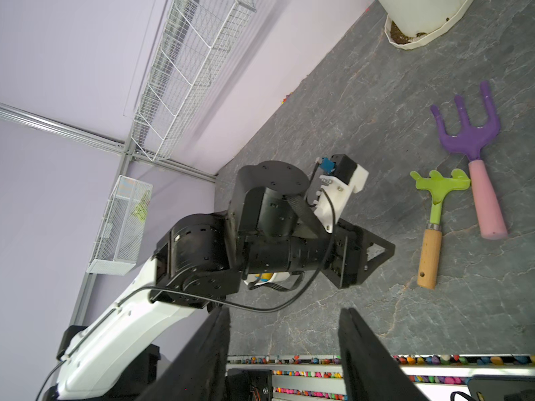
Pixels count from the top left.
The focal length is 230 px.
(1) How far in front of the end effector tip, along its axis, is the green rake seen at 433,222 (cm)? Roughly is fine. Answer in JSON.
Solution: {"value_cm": 23}
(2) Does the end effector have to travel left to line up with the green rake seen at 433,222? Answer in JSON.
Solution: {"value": false}
